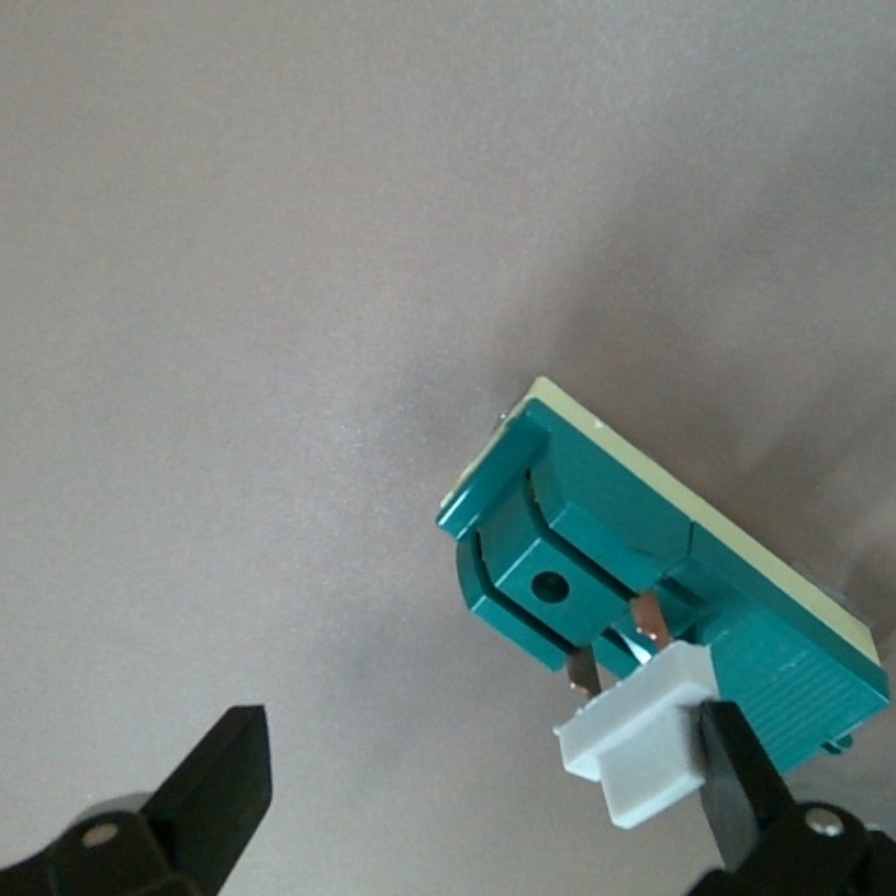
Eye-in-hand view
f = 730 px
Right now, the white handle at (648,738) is 4 cm from the gripper tips.
